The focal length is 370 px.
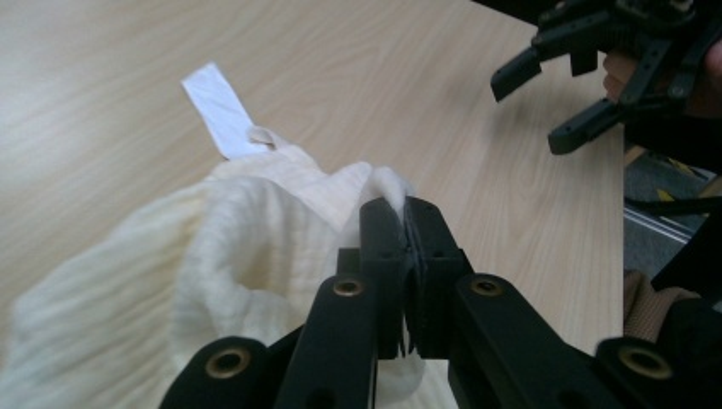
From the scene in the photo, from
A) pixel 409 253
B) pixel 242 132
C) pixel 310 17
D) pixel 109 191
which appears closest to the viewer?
pixel 409 253

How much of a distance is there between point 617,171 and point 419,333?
0.980ft

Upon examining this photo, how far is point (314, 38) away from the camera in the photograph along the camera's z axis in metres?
0.34

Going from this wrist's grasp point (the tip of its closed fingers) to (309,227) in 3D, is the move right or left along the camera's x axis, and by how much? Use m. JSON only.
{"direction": "left", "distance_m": 0.036}

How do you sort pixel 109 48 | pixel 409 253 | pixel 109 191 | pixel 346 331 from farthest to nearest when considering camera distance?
pixel 109 48, pixel 109 191, pixel 409 253, pixel 346 331

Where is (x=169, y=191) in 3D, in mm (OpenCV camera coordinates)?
(-112, -8, 214)

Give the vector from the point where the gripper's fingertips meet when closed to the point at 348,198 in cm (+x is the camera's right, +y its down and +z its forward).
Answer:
(-1.7, -1.1, 9.0)

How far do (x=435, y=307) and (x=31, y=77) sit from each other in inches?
12.40

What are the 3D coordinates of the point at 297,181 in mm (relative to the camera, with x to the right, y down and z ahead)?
(-39, -14, 224)

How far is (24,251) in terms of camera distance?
0.18m

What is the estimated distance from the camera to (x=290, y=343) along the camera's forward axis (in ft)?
0.21

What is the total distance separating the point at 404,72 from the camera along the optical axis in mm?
336

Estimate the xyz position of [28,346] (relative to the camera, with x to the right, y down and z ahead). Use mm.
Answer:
(-118, 50, 130)

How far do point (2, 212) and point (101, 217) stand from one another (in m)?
0.05

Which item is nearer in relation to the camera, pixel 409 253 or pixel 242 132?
pixel 409 253

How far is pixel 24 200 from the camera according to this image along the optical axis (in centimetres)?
19.6

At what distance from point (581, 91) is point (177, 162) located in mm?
374

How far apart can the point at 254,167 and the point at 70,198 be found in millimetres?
99

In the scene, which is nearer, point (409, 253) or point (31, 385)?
point (409, 253)

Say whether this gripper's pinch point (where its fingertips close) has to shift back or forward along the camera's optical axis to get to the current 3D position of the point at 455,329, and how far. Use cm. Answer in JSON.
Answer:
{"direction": "back", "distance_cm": 3.8}

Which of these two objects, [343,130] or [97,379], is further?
[343,130]

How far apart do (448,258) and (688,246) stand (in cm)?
51.2

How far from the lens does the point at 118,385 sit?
0.13 metres

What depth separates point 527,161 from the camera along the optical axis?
0.942 ft

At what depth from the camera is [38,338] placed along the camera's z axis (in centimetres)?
13.1

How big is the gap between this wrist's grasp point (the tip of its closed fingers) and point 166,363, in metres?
0.10

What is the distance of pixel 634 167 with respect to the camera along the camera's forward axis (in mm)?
1494
